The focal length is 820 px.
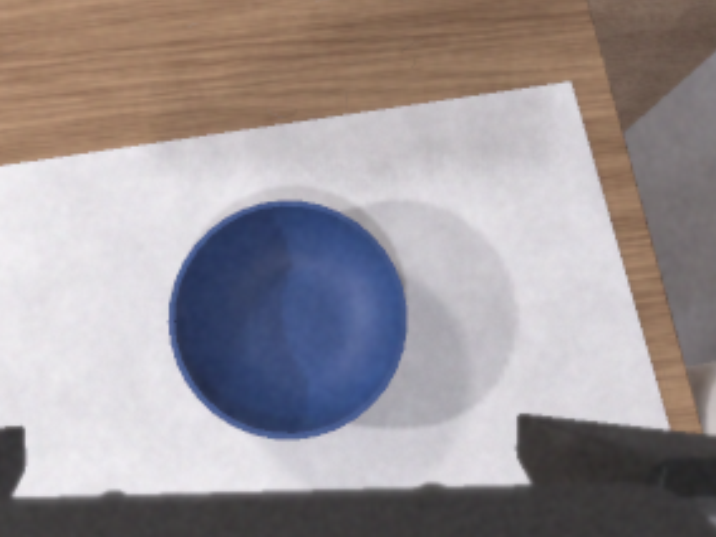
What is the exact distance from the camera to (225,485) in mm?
410

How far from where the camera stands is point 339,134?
17.75 inches

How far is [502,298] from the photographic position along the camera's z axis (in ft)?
1.448

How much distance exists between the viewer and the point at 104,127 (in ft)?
1.444

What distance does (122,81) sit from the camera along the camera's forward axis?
17.57 inches

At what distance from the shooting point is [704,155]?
96.7 cm

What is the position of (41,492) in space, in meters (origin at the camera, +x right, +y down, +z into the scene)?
(-0.154, 0.109, 0.400)

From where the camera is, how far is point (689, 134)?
3.250 ft

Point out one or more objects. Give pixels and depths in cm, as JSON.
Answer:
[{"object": "bowl", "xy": [288, 318], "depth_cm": 42.4}]

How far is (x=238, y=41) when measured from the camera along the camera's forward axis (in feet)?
1.501
